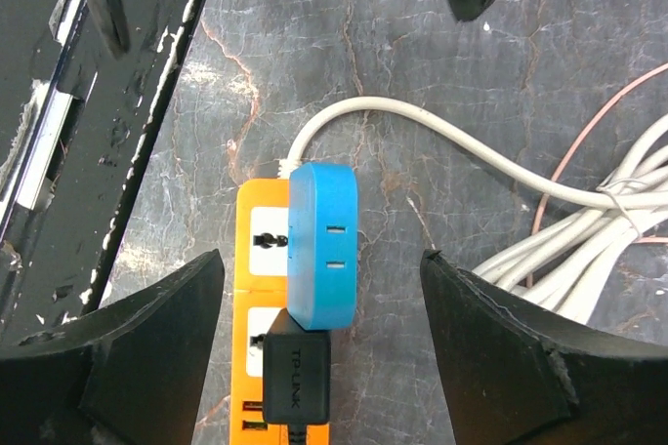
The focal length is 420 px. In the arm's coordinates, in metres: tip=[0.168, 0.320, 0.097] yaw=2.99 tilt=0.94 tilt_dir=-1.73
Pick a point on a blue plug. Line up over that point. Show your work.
Blue plug: pixel (323, 182)
Spot straight below the gripper: (321, 259)
Gap right in the image ≈ 0.001 m
Gap up in the image ≈ 0.028 m
Image right, in the arm's axes = (cos(yaw), sin(yaw)) = (cos(2.99), sin(2.99)) = (-0.989, 0.151)
Image up, in the arm's axes = (-sin(yaw), cos(yaw)) = (-0.151, -0.989)
Move = gap right · image right + gap up · image up = 0.001 · (-0.989, 0.151) + 0.028 · (-0.151, -0.989) = (-0.005, -0.028) m
Goal = tip + move = (0.168, 0.320) + (-0.005, -0.028) = (0.163, 0.292) m
Distance to move = √((-0.005)² + (-0.028)²) = 0.028 m
Already lined up (within 0.02 m)? 0.028 ≥ 0.02, so no
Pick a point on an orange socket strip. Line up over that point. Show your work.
Orange socket strip: pixel (260, 279)
Spot straight below the gripper: (321, 259)
Gap right in the image ≈ -0.029 m
Gap up in the image ≈ -0.014 m
Image right, in the arm's axes = (cos(yaw), sin(yaw)) = (cos(2.99), sin(2.99)) = (-0.989, 0.151)
Image up, in the arm's axes = (-sin(yaw), cos(yaw)) = (-0.151, -0.989)
Move = gap right · image right + gap up · image up = -0.029 · (-0.989, 0.151) + (-0.014) · (-0.151, -0.989) = (0.031, 0.009) m
Goal = tip + move = (0.168, 0.320) + (0.031, 0.009) = (0.199, 0.329) m
Distance to move = √(0.031² + 0.009²) = 0.032 m
Already lined up (within 0.02 m)? 0.032 ≥ 0.02, so no
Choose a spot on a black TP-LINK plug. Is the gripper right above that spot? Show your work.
Black TP-LINK plug: pixel (295, 347)
Spot straight below the gripper: (321, 259)
Gap right in the image ≈ -0.009 m
Gap up in the image ≈ -0.033 m
Image right, in the arm's axes = (cos(yaw), sin(yaw)) = (cos(2.99), sin(2.99)) = (-0.989, 0.151)
Image up, in the arm's axes = (-sin(yaw), cos(yaw)) = (-0.151, -0.989)
Move = gap right · image right + gap up · image up = -0.009 · (-0.989, 0.151) + (-0.033) · (-0.151, -0.989) = (0.014, 0.031) m
Goal = tip + move = (0.168, 0.320) + (0.014, 0.031) = (0.182, 0.351) m
Distance to move = √(0.014² + 0.031²) = 0.034 m
Lined up (within 0.02 m)? 0.034 ≥ 0.02, so no
